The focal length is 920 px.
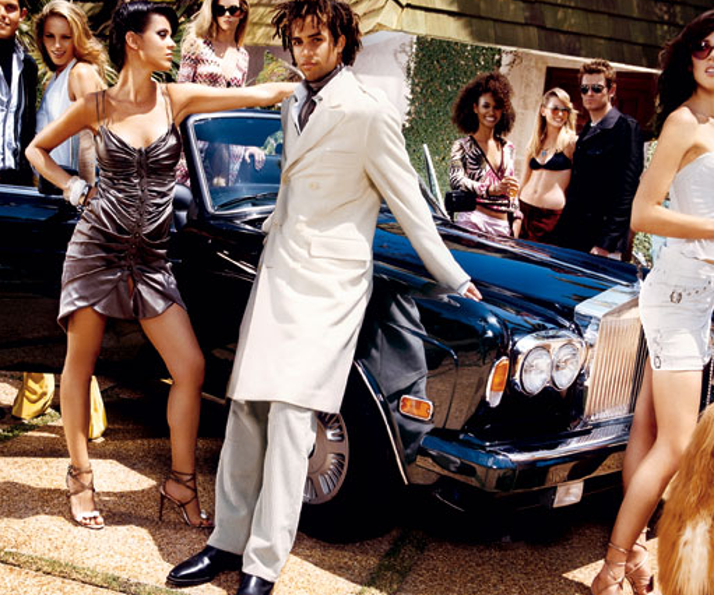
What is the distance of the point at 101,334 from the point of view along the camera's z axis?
155 inches

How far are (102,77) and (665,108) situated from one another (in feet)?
9.40

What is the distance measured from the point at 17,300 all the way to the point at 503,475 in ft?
8.05

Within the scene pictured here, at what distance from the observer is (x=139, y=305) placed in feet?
12.6

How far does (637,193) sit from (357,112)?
1.06 metres

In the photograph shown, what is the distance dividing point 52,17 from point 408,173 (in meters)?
2.57

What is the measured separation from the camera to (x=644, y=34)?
37.0 feet

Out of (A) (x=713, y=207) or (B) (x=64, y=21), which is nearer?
(A) (x=713, y=207)

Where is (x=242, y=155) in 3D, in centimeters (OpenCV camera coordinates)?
(-58, -72, 471)

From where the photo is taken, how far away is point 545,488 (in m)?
3.46

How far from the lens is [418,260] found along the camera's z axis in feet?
12.9

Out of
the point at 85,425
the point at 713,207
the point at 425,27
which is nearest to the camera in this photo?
the point at 713,207

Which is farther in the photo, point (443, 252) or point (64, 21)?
point (64, 21)

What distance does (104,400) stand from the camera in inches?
230

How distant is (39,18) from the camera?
506cm

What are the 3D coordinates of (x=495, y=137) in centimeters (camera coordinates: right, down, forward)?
(91, -105, 611)

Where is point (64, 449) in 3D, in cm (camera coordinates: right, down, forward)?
(-156, 81, 493)

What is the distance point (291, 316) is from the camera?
3376 mm

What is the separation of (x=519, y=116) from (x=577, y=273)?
7.04 m

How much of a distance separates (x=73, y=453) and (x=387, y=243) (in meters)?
1.66

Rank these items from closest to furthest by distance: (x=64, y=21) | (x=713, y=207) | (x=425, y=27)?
1. (x=713, y=207)
2. (x=64, y=21)
3. (x=425, y=27)

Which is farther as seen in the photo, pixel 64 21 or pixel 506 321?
pixel 64 21

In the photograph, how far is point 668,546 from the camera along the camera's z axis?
3.02 m
